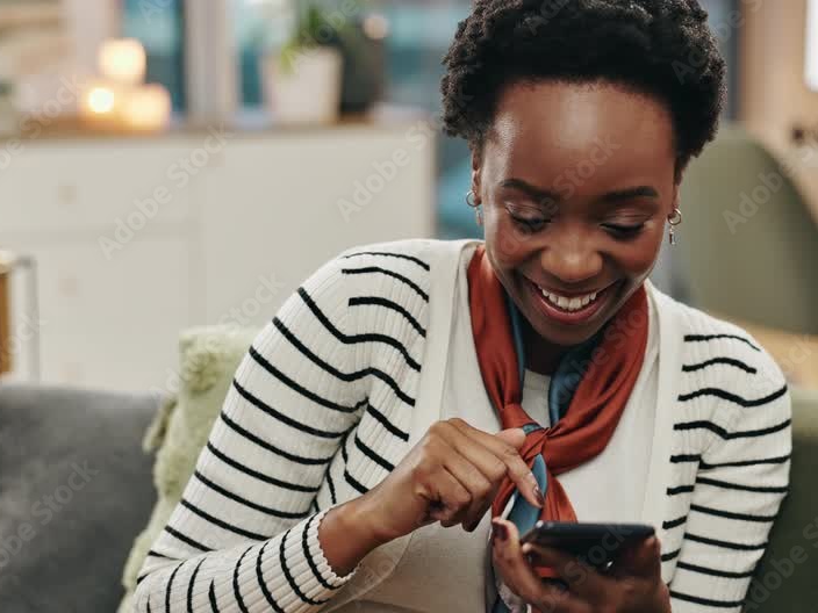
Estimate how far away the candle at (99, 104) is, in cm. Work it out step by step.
Edges: (99, 81), (99, 127)
Physical span ≈ 12.9 cm
Span in pixels = 127 - 81 = 46 px
Focal length ≈ 1360 px
Distance from the camera = focal length · physical span / span in pixels = 1360 · 12.9 / 46 = 381.4 cm
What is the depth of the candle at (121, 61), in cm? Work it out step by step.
Edges: (96, 61), (147, 61)
Physical span ≈ 14.1 cm
Span in pixels = 147 - 96 = 51 px
Distance from the camera = focal length · physical span / span in pixels = 1360 · 14.1 / 51 = 376.0 cm
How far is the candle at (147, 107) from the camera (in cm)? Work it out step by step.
Edges: (116, 106), (171, 106)
Physical span ≈ 15.1 cm
Span in pixels = 171 - 116 = 55 px
Distance from the camera = focal length · physical span / span in pixels = 1360 · 15.1 / 55 = 373.4 cm
